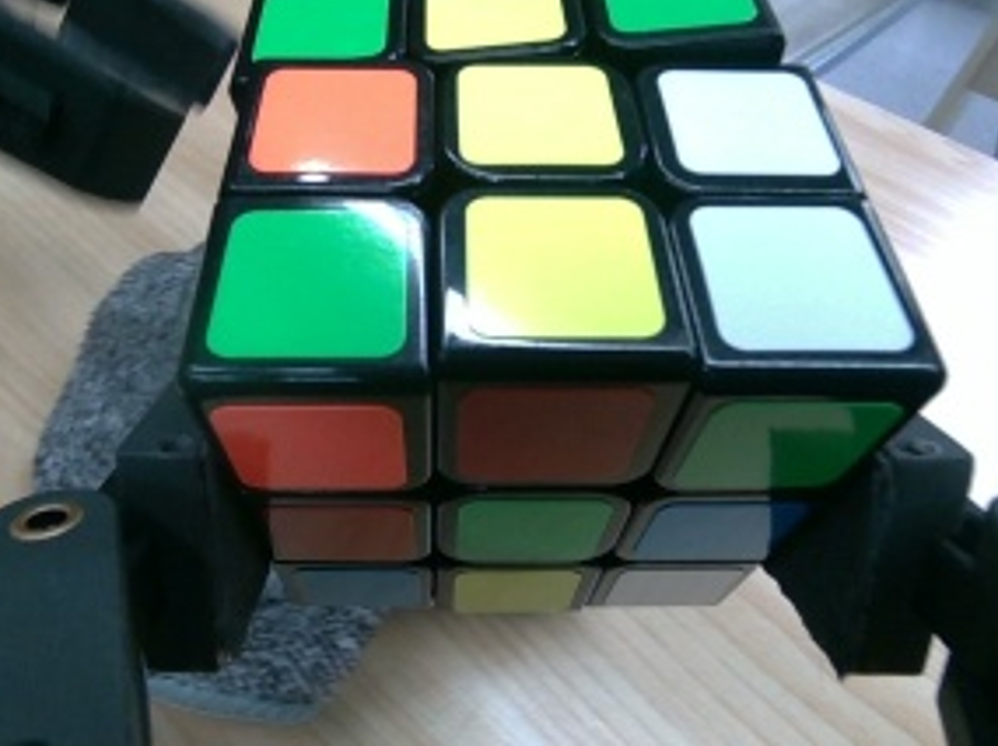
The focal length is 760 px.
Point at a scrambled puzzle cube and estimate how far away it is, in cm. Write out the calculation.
Pixel: (544, 306)
Opposite edges: (191, 325), (892, 255)
Size in pixels = √((892 - 191)² + (325 - 255)²) = 704 px
Actual size ≈ 6.3 cm
Depth = focal length × actual size / size in pixels = 760 × 6.3 / 704 = 6.8 cm
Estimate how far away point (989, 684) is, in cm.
6.4
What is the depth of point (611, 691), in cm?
18.3
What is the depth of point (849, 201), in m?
0.072
